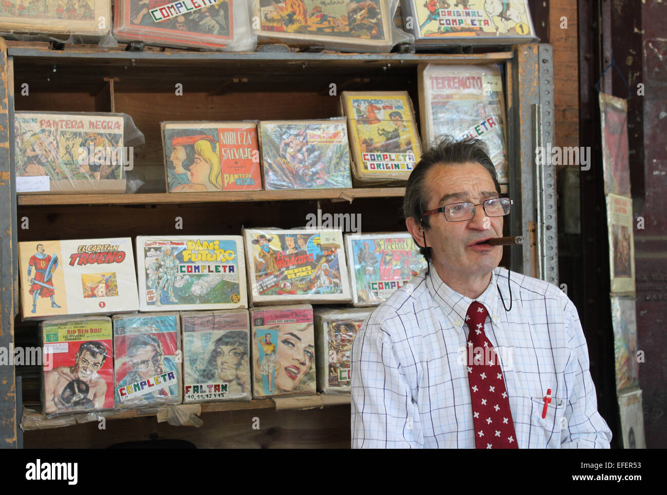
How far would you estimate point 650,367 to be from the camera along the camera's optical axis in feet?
10.8

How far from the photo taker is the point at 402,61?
255 cm

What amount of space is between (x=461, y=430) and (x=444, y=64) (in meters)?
1.63

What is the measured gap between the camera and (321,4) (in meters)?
2.51

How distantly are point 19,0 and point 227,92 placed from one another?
36.0 inches

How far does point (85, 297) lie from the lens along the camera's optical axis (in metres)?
2.31

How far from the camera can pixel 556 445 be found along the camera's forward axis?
1531 mm

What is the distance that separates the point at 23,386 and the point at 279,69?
1.57m

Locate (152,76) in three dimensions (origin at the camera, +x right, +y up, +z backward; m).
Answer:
(-0.72, 0.69, -2.62)

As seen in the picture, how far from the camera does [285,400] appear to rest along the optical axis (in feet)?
7.94

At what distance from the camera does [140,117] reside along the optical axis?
2.80m

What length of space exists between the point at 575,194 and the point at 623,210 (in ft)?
0.88

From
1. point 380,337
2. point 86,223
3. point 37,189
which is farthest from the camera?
point 86,223

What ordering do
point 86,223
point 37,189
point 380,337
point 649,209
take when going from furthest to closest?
1. point 649,209
2. point 86,223
3. point 37,189
4. point 380,337

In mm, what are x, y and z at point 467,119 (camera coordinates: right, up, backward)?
(536, 513, -2623)

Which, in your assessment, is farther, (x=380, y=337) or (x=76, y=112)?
(x=76, y=112)

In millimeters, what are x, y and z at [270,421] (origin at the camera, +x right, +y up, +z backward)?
(-288, -793, -2977)

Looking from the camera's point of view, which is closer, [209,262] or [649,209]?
[209,262]

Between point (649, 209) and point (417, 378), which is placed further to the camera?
point (649, 209)

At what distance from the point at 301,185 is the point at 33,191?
950mm

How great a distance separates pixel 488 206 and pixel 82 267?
58.4 inches

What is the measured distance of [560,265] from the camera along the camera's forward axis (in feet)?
10.9

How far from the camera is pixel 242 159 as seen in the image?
2514 millimetres
